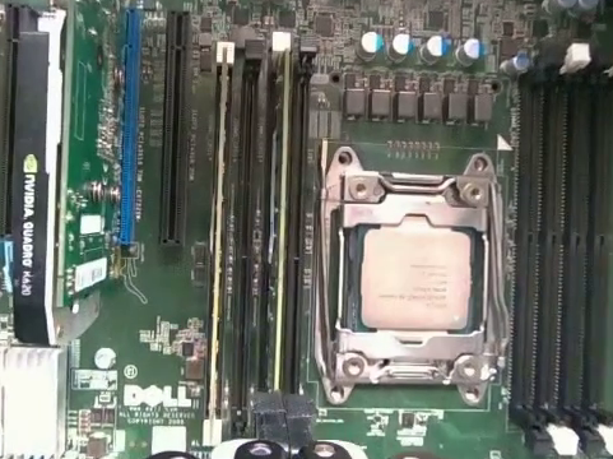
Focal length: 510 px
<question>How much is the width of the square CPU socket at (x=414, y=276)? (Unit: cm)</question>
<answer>about 4.4 centimetres</answer>
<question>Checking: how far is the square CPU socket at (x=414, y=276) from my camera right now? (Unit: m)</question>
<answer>about 0.198 metres</answer>
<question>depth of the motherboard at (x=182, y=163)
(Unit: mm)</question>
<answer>about 197 millimetres</answer>
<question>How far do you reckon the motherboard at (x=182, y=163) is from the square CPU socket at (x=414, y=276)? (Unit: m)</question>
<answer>about 0.101 metres</answer>
